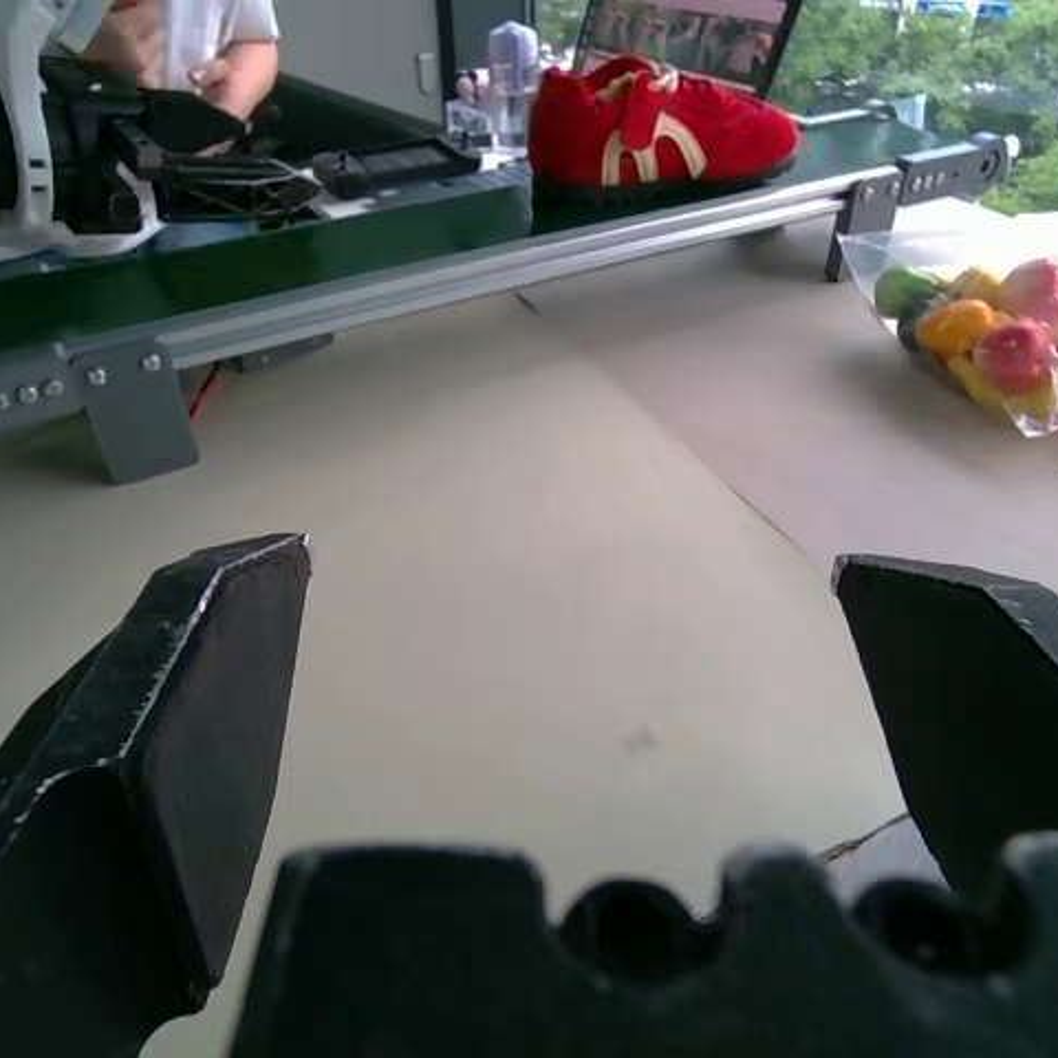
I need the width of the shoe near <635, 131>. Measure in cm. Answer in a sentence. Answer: The span of the shoe near <635, 131> from edge to edge is 7.4 cm.
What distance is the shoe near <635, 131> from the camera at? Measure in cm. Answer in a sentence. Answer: Relative to the camera, the shoe near <635, 131> sits at a depth of 49.7 cm.
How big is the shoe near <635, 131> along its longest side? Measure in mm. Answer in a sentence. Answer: Lengthwise, the shoe near <635, 131> comes in at around 158 mm.
